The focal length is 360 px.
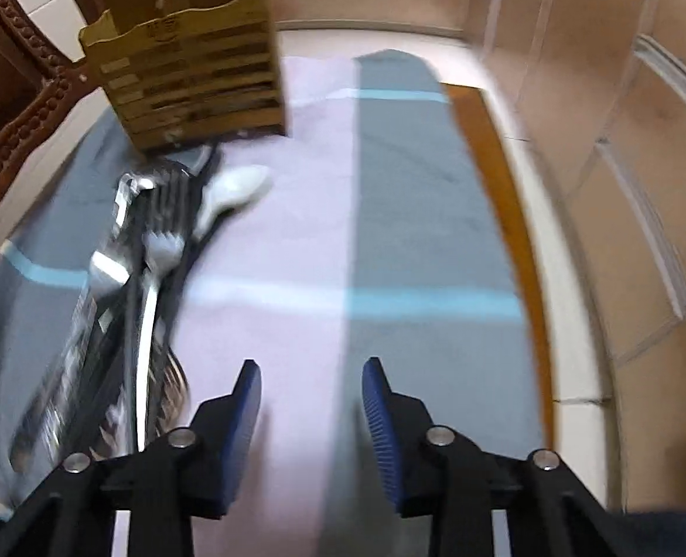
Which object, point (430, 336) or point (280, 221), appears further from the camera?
point (280, 221)

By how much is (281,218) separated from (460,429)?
6.38 inches

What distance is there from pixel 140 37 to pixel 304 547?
313 mm

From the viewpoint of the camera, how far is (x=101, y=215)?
0.794 feet

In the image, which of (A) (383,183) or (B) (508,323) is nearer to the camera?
(B) (508,323)

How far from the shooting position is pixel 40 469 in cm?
13.5

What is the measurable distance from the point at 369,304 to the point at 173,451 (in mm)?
134

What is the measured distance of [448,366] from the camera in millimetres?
167

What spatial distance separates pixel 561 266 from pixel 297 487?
0.77 meters

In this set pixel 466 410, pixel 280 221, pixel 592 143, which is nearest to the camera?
pixel 466 410

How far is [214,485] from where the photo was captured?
6.4 cm

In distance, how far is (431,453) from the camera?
0.248 ft

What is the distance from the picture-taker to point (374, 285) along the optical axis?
0.20 metres

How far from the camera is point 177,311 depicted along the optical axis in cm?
19.1

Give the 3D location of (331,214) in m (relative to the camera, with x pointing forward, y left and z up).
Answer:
(0.227, 0.007, 0.041)

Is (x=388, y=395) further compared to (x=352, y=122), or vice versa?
(x=352, y=122)

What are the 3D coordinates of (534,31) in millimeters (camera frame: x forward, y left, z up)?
(805, -612, 751)

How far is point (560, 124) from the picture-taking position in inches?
30.69

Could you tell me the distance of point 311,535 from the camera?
0.13 m

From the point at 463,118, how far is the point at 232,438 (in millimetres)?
310

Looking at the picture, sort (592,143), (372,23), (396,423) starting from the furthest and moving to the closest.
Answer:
1. (372,23)
2. (592,143)
3. (396,423)

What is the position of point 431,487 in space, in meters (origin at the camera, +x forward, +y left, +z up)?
(0.067, -0.020, -0.045)

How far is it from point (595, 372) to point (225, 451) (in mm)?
751
